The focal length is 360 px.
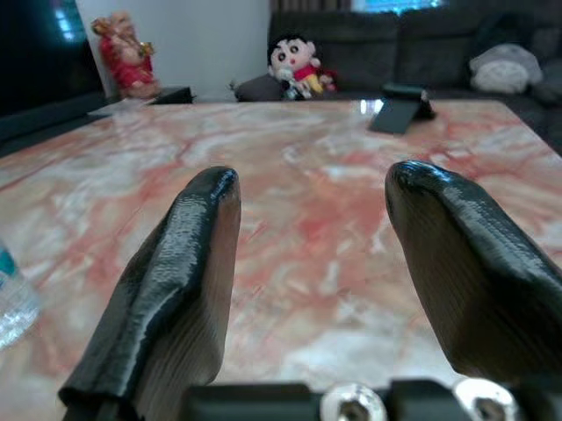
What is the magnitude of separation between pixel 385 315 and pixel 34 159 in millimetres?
648

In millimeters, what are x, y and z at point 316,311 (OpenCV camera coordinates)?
(26, 75, 252)

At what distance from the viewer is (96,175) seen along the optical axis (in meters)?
0.52

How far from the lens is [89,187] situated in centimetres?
48.1

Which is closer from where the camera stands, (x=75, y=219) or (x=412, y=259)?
(x=412, y=259)

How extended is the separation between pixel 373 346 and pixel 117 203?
1.122 feet

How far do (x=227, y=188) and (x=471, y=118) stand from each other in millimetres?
635

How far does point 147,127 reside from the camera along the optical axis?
745 millimetres

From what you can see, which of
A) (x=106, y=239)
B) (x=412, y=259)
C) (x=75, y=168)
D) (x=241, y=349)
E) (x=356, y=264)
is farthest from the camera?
(x=75, y=168)

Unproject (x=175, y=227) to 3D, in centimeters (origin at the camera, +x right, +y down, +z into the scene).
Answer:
(-1.9, 0.4, 6.5)

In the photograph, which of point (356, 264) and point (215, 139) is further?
point (215, 139)

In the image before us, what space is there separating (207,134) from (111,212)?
0.29m

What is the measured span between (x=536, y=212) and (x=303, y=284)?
24.1cm

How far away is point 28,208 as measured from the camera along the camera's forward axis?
441mm

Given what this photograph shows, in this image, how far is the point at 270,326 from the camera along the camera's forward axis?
244mm

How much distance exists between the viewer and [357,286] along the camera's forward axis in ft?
0.89

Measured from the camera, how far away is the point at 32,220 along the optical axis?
411 mm

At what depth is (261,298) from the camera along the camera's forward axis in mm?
268

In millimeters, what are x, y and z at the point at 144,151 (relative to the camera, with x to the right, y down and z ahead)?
(-227, -90, 596)

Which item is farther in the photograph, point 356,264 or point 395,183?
point 356,264

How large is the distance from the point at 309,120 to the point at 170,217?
630mm

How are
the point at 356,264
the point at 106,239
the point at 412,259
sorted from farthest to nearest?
the point at 106,239 > the point at 356,264 > the point at 412,259

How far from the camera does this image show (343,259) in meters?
0.30
